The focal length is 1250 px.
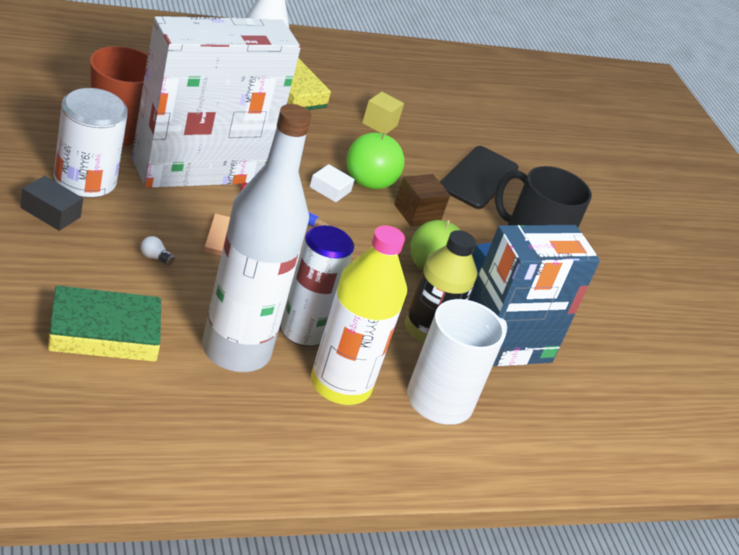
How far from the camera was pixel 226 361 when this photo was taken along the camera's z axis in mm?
1312

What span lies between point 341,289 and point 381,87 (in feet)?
2.20

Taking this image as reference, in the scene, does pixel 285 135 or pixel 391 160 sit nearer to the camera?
pixel 285 135

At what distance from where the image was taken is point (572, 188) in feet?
5.22

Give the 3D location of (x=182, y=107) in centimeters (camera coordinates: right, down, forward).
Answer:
(-21.8, -19.9, 146.5)

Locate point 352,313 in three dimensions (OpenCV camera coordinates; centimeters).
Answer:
(-1.7, 3.6, 124.9)

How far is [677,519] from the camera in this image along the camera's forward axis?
1350 mm

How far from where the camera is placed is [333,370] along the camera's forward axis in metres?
1.30

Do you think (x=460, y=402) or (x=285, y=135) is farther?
(x=460, y=402)

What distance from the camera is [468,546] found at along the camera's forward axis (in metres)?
2.43

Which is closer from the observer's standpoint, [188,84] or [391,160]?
[188,84]

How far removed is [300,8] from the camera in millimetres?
3974

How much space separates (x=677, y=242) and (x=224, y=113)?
0.66 m

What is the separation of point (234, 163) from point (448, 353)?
42.8 centimetres

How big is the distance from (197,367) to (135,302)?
0.10 m

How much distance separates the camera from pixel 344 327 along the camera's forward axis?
1.26m

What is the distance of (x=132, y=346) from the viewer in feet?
4.20
